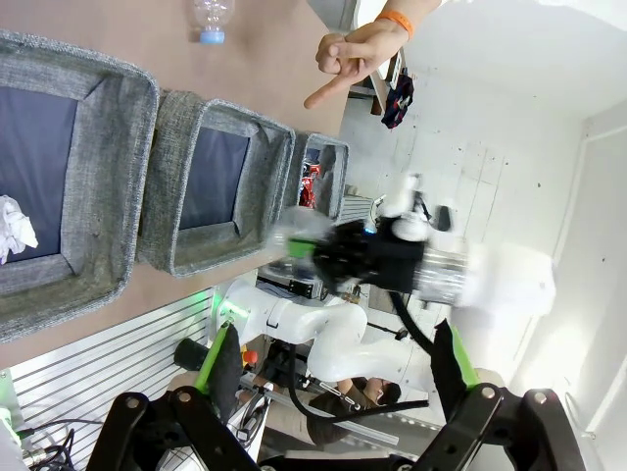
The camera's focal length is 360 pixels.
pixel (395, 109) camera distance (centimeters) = 277.6
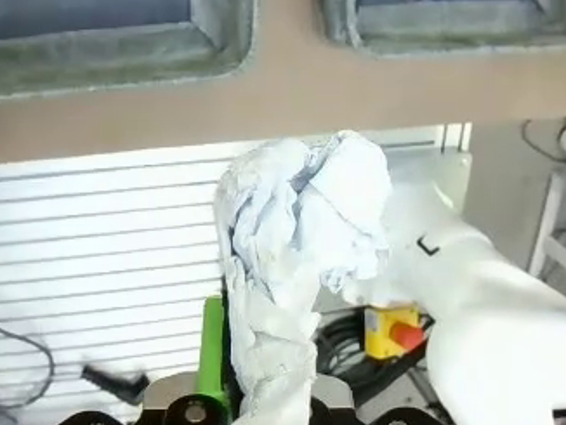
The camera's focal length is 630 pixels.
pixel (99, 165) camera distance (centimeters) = 73.5
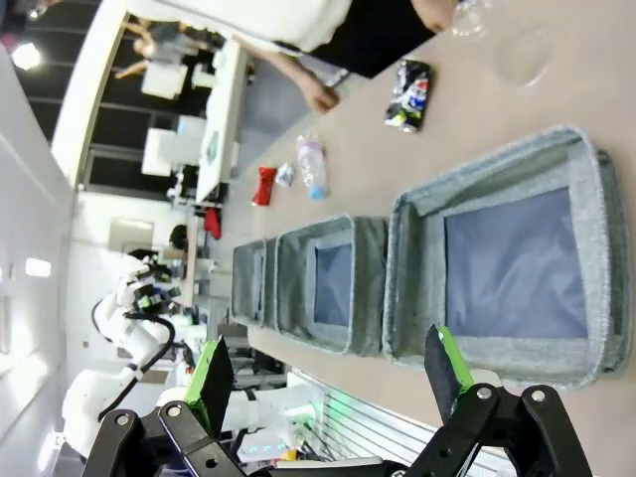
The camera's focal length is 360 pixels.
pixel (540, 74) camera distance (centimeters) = 34.2
